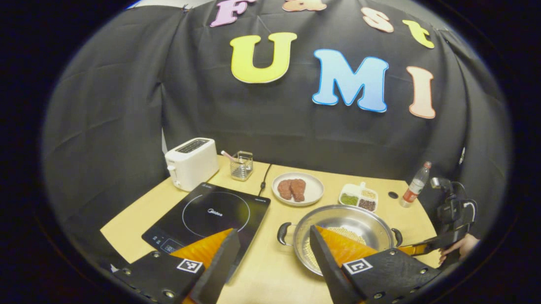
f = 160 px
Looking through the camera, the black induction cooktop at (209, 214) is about 41.1 cm away.
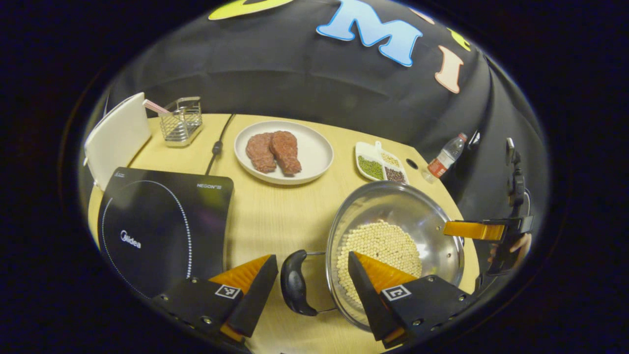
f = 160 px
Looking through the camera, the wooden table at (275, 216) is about 22.8 cm away.
